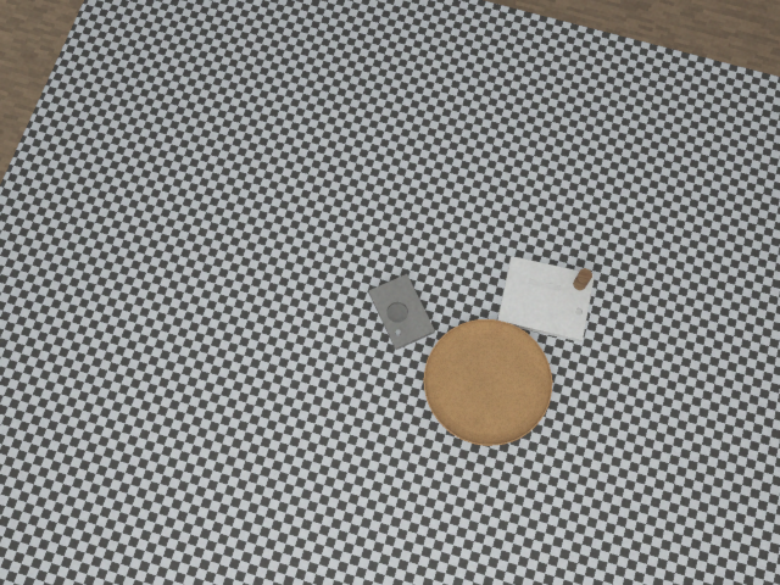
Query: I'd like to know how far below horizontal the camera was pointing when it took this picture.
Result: 73 degrees.
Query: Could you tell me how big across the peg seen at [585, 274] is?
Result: 1.6 centimetres.
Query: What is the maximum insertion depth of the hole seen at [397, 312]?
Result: 0.8 centimetres.
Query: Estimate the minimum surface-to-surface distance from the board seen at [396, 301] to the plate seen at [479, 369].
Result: 1.2 centimetres.
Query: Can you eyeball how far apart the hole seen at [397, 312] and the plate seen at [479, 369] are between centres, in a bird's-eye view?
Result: 13.5 centimetres.
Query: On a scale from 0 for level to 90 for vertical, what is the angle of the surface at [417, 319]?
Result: 0 degrees.
